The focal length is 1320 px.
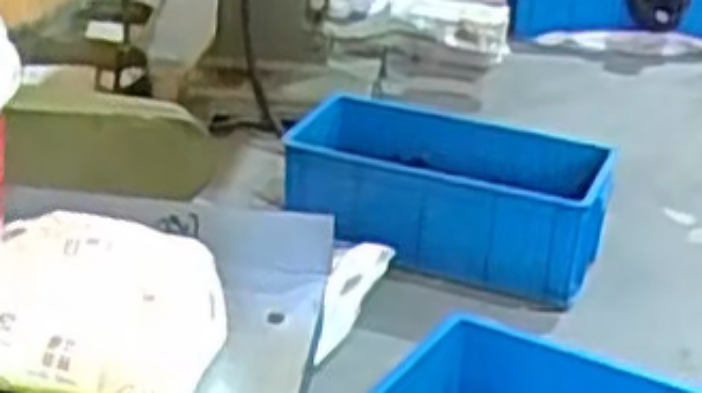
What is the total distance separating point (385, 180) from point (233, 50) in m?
0.645

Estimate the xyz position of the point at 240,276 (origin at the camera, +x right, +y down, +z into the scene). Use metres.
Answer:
(-0.064, 0.046, 0.755)

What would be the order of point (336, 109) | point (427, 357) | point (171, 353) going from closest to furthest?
point (171, 353)
point (427, 357)
point (336, 109)

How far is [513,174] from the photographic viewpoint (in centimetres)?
263.4

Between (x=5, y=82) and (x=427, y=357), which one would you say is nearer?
(x=5, y=82)

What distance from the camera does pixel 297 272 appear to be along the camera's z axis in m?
0.771

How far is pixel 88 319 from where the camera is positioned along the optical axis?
0.619 metres

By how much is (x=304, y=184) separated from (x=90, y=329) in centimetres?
188.9

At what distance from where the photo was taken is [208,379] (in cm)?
66.1

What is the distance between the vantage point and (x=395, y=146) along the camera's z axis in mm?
2619

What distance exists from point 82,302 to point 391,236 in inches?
71.21

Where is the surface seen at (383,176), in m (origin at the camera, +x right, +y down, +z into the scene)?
(0.059, -0.038, 2.492)

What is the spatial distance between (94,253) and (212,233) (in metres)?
0.148

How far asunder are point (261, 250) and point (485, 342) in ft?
3.981

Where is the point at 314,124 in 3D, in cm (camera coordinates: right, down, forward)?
(-7.2, -14.1, 260.6)

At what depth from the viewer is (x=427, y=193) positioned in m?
2.483

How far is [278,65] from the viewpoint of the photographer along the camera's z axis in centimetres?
297.9

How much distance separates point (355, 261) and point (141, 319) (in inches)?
68.85

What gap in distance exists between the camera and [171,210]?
74.9cm

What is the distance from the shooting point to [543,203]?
8.190ft

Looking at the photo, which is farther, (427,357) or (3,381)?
(427,357)

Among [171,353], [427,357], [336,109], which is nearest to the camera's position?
[171,353]
